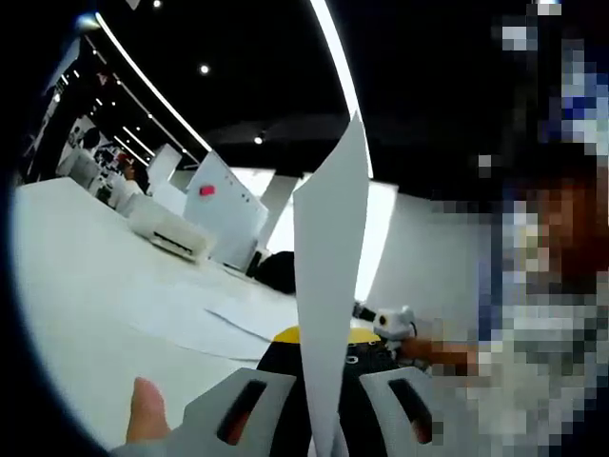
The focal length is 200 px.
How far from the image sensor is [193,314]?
0.25 metres

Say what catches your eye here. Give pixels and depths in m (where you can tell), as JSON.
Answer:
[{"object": "white bench", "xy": [86, 314]}, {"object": "white printer", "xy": [171, 238], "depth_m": 0.680}, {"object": "whiteboard", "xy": [228, 214], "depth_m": 1.356}]

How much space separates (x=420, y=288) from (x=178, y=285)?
249.6cm

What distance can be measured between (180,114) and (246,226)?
3486mm

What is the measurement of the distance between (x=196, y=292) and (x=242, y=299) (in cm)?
20.0

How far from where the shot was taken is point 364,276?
2568mm

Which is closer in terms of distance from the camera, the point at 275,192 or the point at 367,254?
the point at 367,254

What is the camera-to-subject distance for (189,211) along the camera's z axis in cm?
102.5

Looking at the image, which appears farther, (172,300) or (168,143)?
(168,143)

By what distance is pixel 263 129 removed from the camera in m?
2.93

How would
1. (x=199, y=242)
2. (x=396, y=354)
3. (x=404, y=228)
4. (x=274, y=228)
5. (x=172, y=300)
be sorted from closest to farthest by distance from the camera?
(x=172, y=300) < (x=396, y=354) < (x=199, y=242) < (x=404, y=228) < (x=274, y=228)

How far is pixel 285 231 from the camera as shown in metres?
3.18

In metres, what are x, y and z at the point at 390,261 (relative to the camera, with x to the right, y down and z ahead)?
(0.895, 0.405, 2.493)

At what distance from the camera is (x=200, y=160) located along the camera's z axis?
15.141ft

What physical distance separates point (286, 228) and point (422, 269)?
212.8 cm

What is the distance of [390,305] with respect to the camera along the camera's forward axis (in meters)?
2.28

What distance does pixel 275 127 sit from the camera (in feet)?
9.21

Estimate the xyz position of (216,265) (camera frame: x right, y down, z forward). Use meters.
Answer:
(-0.634, 0.210, 1.080)
